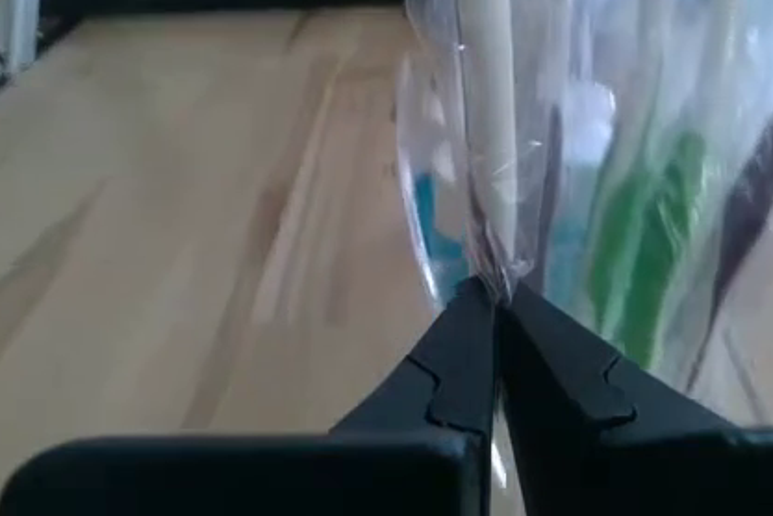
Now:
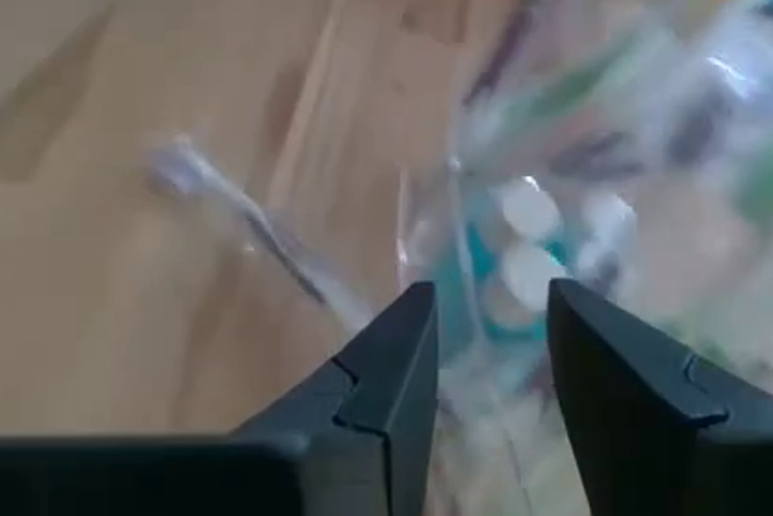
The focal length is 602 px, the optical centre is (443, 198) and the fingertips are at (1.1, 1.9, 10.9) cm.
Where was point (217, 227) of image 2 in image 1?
[199, 347]
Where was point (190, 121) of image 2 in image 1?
[168, 265]
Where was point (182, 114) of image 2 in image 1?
[160, 261]
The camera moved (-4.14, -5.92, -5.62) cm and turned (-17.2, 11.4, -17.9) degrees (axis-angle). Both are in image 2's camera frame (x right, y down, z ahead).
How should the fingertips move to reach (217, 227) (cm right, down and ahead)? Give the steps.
Same point in image 1: (199, 347)
Lens distortion: small
Without the rotation = (199, 347) rotated by (17.2, -11.4, 17.9) degrees = (40, 62)
Disparity in x = 40 - 217 = -177 px
Pixels from centre = 40 - 443 = -403 px
Depth = (focal length · move right - pixels from centre · move ahead) / disparity = (602 · (-4.14) - (-403) · (-5.62)) / (-177) = (-2492.28 - 2264.86) / (-177) = -4757.14 / (-177) = 26.9 cm
Right of the camera = (x - centre x) · depth / focal length = (217 - 443) · 26.9 / 602 = -10.1 cm
Down from the camera = (y - centre y) · depth / focal length = (227 - 198) · 26.9 / 602 = 1.3 cm
From the fingertips = (right, down, depth) - fingertips = (-10.1, 1.3, 26.9) - (1.1, 1.9, 10.9) = (-11.2, -0.6, 16.0) cm
Between the fingers? no
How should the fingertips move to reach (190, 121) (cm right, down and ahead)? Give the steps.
Same point in image 1: (168, 265)
Lens distortion: small
Without the rotation = (168, 265) rotated by (17.2, -11.4, 17.9) degrees = (16, -43)
Disparity in x = 16 - 190 = -174 px
Pixels from centre = 16 - 443 = -427 px
Depth = (focal length · move right - pixels from centre · move ahead) / disparity = (602 · (-4.14) - (-427) · (-5.62)) / (-174) = (-2492.28 - 2399.74) / (-174) = -4892.02 / (-174) = 28.1 cm
Right of the camera = (x - centre x) · depth / focal length = (190 - 443) · 28.1 / 602 = -11.8 cm
Down from the camera = (y - centre y) · depth / focal length = (121 - 198) · 28.1 / 602 = -3.6 cm
From the fingertips = (right, down, depth) - fingertips = (-11.8, -3.6, 28.1) - (1.1, 1.9, 10.9) = (-12.9, -5.5, 17.2) cm
Between the fingers? no
